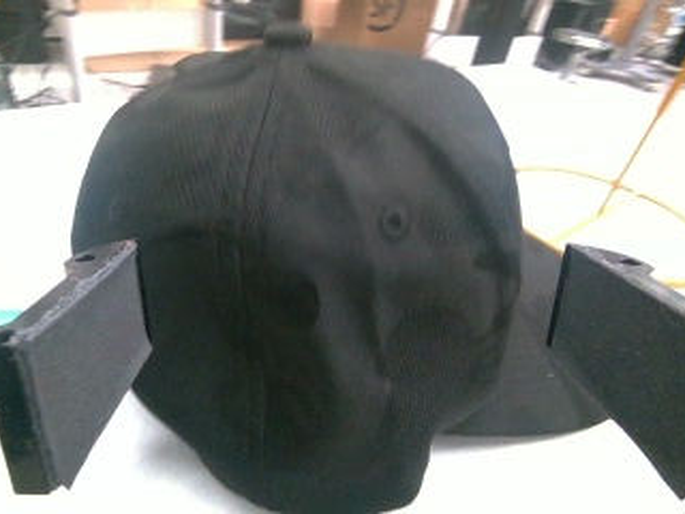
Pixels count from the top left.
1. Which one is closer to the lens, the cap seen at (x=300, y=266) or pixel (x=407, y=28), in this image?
the cap seen at (x=300, y=266)
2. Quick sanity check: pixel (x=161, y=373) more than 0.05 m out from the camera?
yes
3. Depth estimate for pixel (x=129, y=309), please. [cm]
8.7 cm
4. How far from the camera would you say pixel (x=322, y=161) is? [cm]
11.6 cm
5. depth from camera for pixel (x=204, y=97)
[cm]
13.2 cm
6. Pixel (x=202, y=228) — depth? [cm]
11.1 cm
